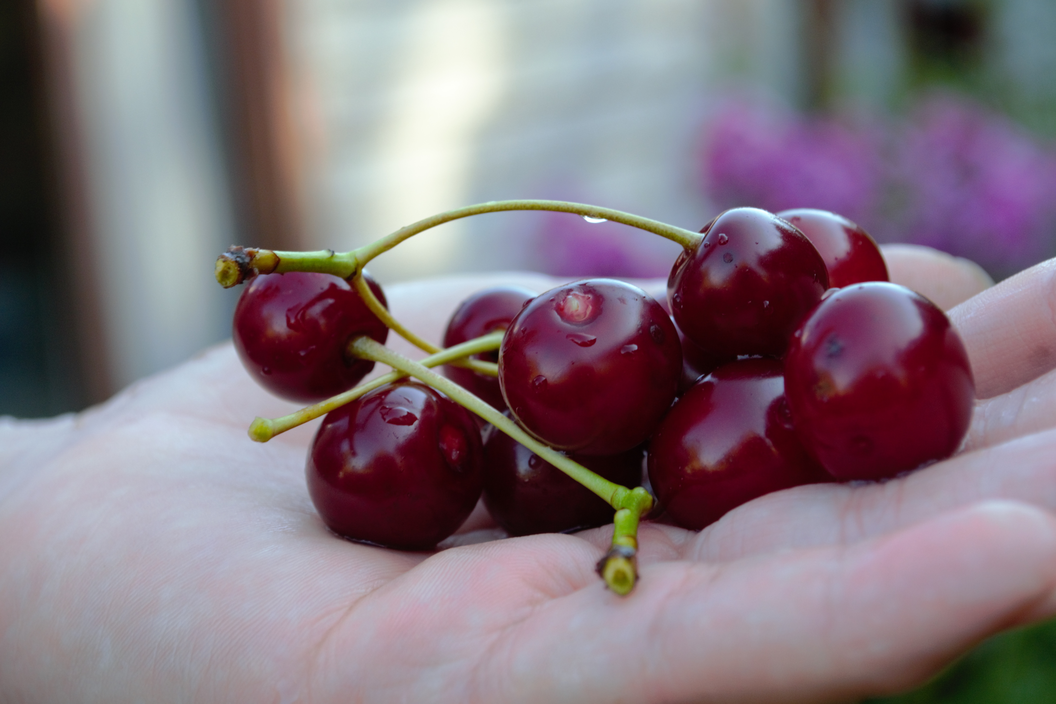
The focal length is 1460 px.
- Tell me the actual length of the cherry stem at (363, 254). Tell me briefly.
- 5.5 centimetres.
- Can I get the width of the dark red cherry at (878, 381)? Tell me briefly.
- 1.9 centimetres
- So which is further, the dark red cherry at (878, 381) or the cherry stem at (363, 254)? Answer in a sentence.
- The cherry stem, it's more distant.
